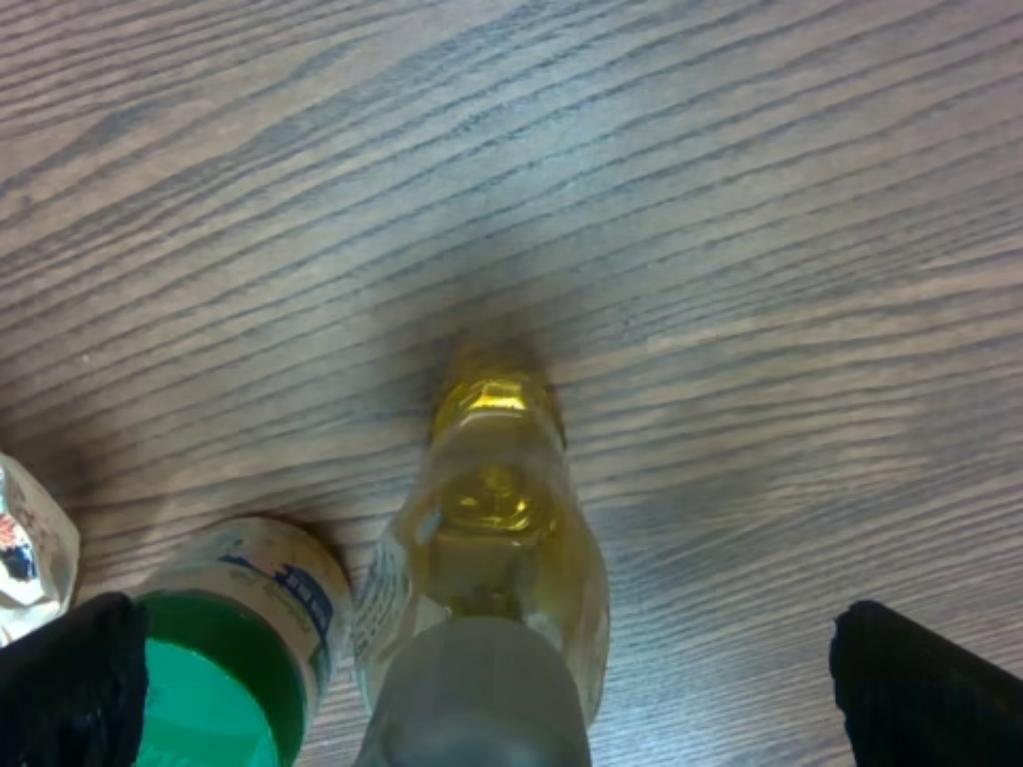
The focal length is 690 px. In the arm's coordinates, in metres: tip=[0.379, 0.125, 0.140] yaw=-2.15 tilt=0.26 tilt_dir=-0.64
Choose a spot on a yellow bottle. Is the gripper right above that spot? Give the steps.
Yellow bottle: at (491, 555)
Where the gripper would land: (503, 633)
Error right in the picture ~ -0.002 m
Error up in the picture ~ 0.005 m
Picture right, in the arm's axes = (cos(yaw), sin(yaw)) = (cos(-2.15), sin(-2.15)) = (-0.547, -0.837)
Picture up, in the arm's axes = (-sin(yaw), cos(yaw)) = (0.837, -0.547)
Move = error right * picture right + error up * picture up = -0.002 * (-0.547, -0.837) + 0.005 * (0.837, -0.547) = (0.005, -0.001) m
Target = tip + move = (0.379, 0.125) + (0.005, -0.001) = (0.384, 0.124) m
Length of the move = sqrt(0.005**2 + (-0.001)**2) = 0.005 m
Lined up (within 0.02 m)? 0.005 < 0.02, so yes
